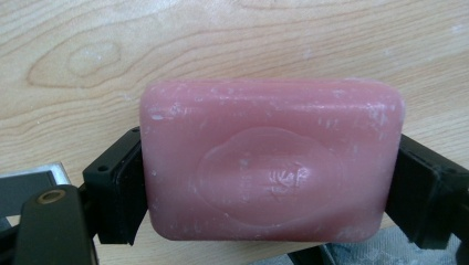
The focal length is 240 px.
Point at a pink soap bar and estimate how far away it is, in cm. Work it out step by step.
Position in the image: (269, 151)
Endpoints: (144, 160), (394, 160)
Span in pixels = 394 − 144 = 250 px
True span ≈ 7.3 cm
Depth = focal length × true span / span in pixels = 240 × 7.3 / 250 = 7.0 cm
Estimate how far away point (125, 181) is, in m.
0.068
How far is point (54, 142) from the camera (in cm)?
11.5
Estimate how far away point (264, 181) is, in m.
0.069
